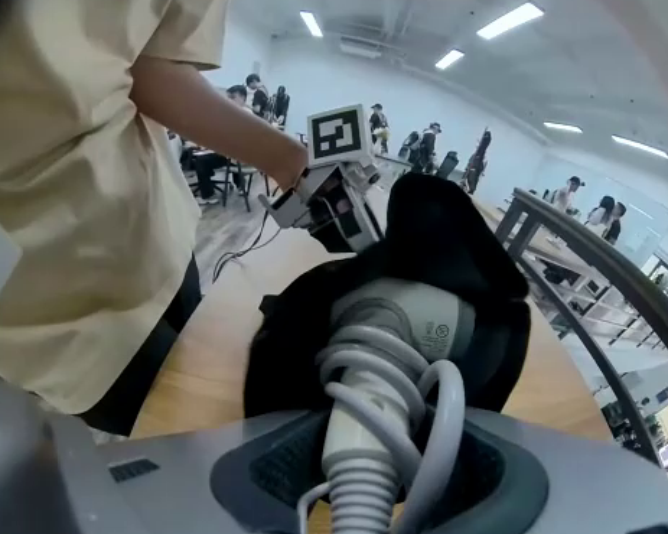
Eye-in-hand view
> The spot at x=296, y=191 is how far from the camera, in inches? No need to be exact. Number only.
10
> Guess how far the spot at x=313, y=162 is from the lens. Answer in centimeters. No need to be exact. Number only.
23
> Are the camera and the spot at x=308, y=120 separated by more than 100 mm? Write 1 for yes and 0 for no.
1
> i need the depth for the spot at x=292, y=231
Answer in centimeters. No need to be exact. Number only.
55
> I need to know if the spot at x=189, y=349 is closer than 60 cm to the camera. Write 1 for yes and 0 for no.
1
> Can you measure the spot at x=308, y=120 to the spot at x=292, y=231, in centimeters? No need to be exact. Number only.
33
